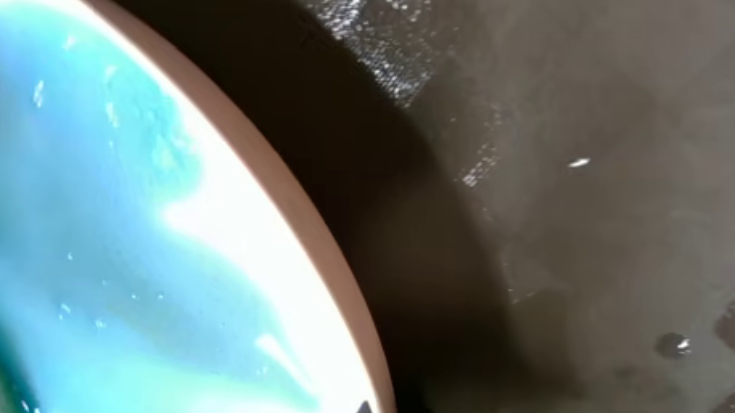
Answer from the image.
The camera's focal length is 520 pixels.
What is the distance between the camera and the spot at pixel column 597, row 58? In inches, please.

2.6 inches

Which is closer to the camera if you compare the spot at pixel column 213, row 315 and the spot at pixel column 552, row 238?

The spot at pixel column 552, row 238

Depth reading at the spot at pixel column 653, row 167? In inches, please.

2.6 inches

Of the spot at pixel column 18, row 158 and the spot at pixel column 222, row 132, which lies nearer to the camera?

The spot at pixel column 222, row 132

What's the camera's distance to the spot at pixel column 333, row 299? In inches, please.

3.4 inches

For the log: distance between the spot at pixel column 213, row 315 and the spot at pixel column 333, row 299? In inches, please.

1.3 inches

distance the spot at pixel column 597, row 58 and the spot at pixel column 552, row 238
In inches, please.

1.0 inches

